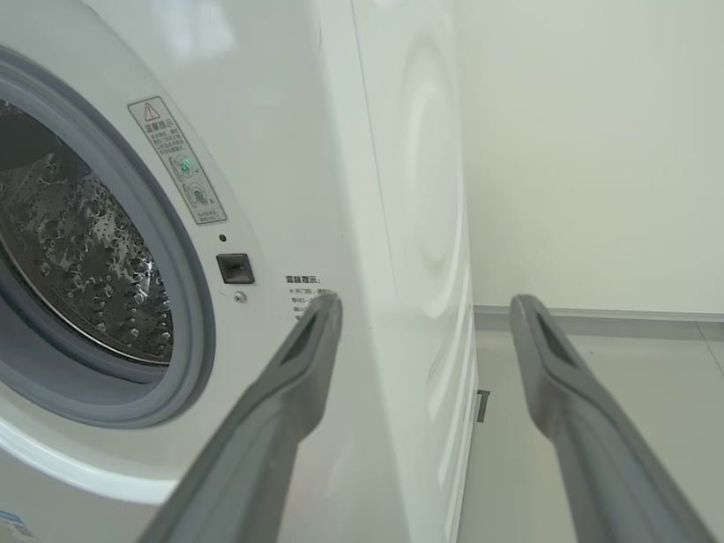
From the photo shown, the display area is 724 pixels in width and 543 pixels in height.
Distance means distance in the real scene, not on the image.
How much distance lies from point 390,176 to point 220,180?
0.358 ft

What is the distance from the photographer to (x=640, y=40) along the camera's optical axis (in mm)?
667

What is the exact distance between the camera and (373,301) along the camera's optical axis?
0.879 feet

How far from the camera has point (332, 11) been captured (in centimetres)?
22.2

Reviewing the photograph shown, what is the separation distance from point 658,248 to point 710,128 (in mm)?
222

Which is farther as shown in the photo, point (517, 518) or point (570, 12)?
point (570, 12)

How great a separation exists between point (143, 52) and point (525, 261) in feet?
2.576

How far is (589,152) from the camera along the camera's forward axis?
2.485 feet

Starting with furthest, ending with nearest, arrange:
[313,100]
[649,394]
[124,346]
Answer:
[649,394] > [124,346] > [313,100]

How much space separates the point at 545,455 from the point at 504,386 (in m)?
0.184

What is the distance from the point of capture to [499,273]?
0.909 meters

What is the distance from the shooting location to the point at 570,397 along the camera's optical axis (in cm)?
7.5

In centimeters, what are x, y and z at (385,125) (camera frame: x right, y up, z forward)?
(1.6, 9.7, 29.6)

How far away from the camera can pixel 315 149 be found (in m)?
0.232

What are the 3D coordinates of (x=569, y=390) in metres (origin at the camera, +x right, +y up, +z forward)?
(0.038, -0.022, 0.076)

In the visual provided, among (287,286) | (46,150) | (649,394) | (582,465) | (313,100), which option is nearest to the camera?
(582,465)

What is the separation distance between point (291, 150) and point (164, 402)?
0.267 m

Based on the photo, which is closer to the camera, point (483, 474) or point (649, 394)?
point (483, 474)

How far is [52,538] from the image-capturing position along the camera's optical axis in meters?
0.561

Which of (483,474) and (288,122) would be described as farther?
(483,474)

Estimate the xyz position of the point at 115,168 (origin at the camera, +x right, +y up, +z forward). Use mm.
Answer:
(-157, 65, 296)

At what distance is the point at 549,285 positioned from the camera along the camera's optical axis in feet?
2.884

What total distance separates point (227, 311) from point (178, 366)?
7.9cm
